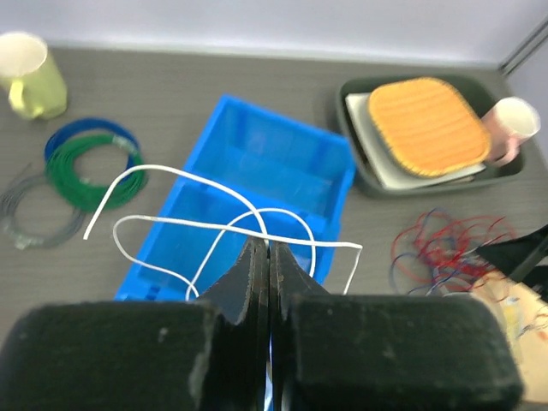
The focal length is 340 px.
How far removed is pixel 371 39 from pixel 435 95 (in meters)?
0.210

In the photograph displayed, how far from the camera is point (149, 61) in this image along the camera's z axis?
0.648 meters

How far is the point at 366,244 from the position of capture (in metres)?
0.564

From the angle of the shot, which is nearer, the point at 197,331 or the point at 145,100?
the point at 197,331

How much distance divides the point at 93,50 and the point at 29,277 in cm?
43.8

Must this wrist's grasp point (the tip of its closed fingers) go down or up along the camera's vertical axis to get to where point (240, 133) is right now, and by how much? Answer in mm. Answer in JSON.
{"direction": "up", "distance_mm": 141}

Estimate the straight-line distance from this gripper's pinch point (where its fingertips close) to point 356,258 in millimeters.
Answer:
428

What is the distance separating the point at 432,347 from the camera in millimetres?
32

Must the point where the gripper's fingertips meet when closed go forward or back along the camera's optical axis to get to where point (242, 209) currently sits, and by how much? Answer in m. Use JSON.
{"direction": "forward", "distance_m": 0.302}

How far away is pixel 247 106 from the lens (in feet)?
1.649

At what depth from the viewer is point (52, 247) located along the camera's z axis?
1.575ft

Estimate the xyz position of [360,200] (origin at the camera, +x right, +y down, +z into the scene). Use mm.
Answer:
(151, -12, 596)

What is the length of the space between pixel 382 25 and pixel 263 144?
0.398 meters

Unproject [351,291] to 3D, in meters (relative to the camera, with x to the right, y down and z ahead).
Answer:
(0.120, 0.132, 0.527)

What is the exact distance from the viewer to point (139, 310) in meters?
0.034

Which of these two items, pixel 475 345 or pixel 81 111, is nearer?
pixel 475 345

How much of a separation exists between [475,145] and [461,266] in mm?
216

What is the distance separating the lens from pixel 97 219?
507mm

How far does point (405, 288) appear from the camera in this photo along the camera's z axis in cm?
54.3

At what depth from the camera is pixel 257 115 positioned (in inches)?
20.01

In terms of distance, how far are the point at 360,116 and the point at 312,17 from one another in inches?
9.12

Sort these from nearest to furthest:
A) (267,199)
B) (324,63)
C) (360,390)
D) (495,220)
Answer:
(360,390)
(267,199)
(495,220)
(324,63)

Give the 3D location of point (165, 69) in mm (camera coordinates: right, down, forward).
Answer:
(-211, -266, 646)

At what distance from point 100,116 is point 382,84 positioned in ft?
1.713

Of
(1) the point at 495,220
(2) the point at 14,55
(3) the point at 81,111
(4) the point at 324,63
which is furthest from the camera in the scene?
(4) the point at 324,63

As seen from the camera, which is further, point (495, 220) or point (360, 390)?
point (495, 220)

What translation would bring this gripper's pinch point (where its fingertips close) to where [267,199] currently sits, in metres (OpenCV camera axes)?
(-0.006, -0.028, 0.294)
